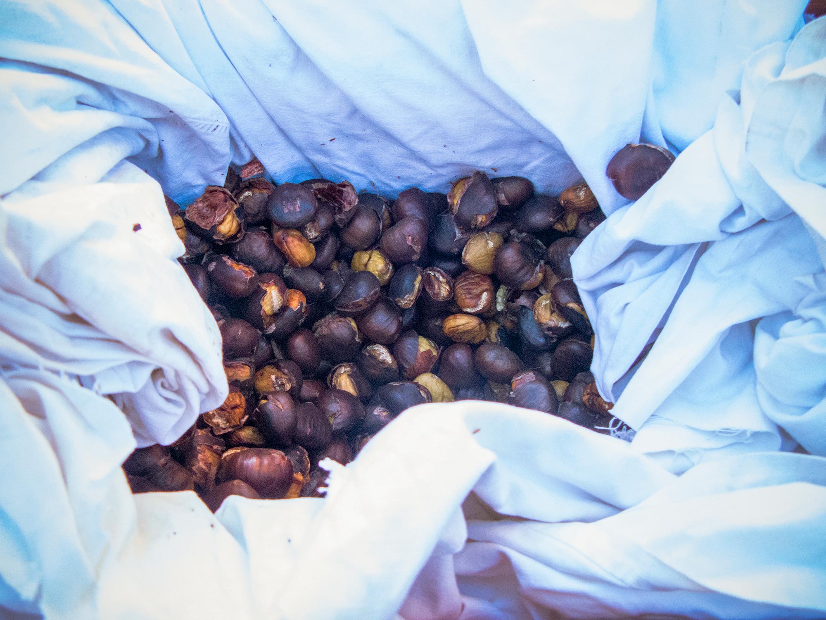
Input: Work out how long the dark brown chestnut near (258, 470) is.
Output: 3.2 cm
